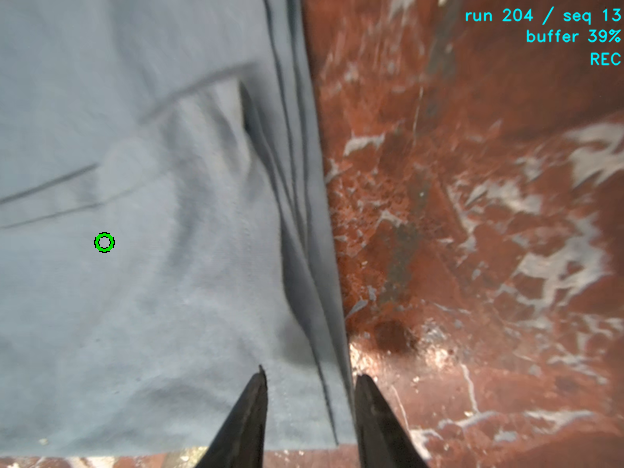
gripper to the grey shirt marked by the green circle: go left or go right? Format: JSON {"value": "left"}
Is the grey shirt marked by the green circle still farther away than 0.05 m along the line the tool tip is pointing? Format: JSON {"value": false}
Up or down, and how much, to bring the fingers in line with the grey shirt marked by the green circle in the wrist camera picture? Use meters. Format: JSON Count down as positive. {"down_m": -0.036}
